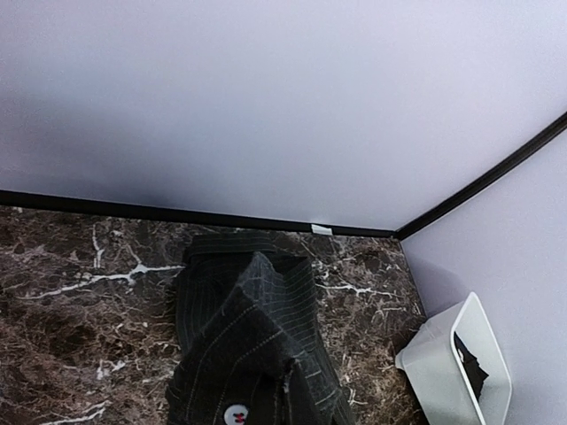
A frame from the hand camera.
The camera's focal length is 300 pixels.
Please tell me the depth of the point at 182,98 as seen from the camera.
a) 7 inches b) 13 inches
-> b
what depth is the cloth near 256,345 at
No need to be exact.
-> 4 inches.
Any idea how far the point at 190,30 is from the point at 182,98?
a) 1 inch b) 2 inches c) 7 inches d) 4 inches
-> d
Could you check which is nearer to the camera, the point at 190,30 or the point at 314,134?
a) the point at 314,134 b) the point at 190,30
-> b
